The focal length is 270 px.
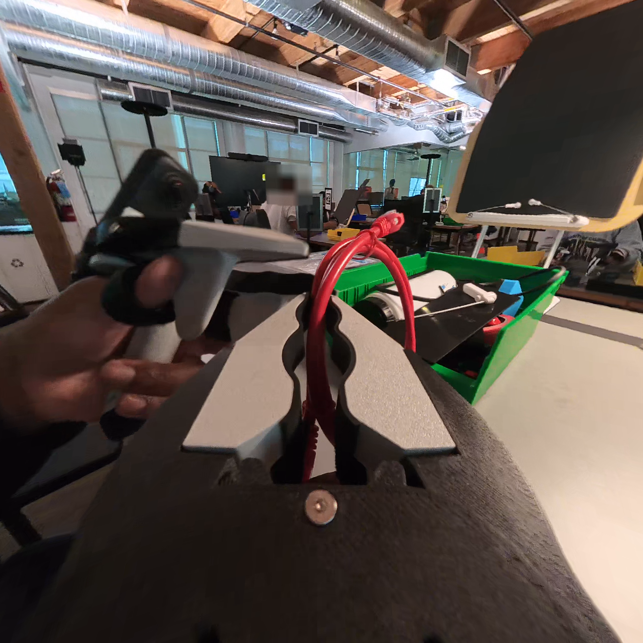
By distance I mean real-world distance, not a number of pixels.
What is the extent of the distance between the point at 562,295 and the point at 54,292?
14.931 feet

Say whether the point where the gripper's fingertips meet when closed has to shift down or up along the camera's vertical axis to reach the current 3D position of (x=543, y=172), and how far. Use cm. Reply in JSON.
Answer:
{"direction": "up", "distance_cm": 27.8}

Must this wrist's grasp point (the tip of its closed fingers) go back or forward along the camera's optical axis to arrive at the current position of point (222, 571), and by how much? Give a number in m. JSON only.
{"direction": "back", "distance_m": 0.110}

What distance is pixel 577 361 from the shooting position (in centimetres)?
35.7

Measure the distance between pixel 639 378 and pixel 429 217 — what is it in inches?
155.61

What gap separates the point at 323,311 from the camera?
0.410ft

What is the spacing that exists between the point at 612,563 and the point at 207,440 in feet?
0.807

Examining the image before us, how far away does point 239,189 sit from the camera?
494.0 cm

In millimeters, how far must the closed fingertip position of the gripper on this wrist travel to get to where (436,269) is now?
426

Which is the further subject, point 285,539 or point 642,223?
point 642,223

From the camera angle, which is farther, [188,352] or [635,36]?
[635,36]

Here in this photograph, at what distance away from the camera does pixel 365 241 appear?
0.139 metres

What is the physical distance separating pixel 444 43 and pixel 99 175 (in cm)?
583.1

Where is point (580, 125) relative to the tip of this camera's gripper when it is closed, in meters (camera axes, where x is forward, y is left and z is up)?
(0.339, -0.474, 0.344)

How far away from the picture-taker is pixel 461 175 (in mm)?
651

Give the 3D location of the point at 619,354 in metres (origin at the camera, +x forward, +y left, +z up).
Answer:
(0.374, -0.413, -0.046)

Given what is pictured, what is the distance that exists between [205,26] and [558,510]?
6.183 metres

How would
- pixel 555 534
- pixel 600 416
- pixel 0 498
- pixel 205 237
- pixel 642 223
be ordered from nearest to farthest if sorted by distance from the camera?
pixel 205 237
pixel 555 534
pixel 0 498
pixel 600 416
pixel 642 223

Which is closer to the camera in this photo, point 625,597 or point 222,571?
point 222,571

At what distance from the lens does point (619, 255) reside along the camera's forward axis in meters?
1.635

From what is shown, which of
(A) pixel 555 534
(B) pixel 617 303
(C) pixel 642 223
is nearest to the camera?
(A) pixel 555 534

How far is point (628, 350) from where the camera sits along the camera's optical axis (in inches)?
15.05

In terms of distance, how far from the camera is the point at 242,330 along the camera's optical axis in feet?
0.610

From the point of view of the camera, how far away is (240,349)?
0.094m

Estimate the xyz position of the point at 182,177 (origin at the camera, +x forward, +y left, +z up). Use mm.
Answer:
(215, 111, 115)

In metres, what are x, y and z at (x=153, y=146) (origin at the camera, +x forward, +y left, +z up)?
(2.862, 1.782, 1.860)

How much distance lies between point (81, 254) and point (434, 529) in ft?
0.802
